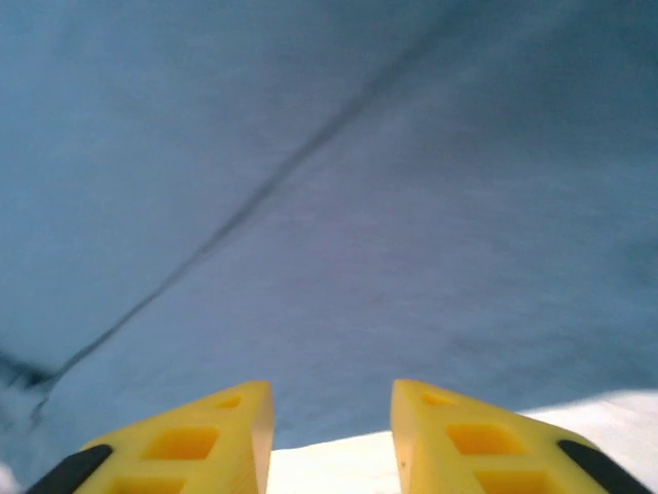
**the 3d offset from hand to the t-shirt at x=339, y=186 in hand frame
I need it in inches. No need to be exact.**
right 0 inches, up 1 inch, forward 3 inches

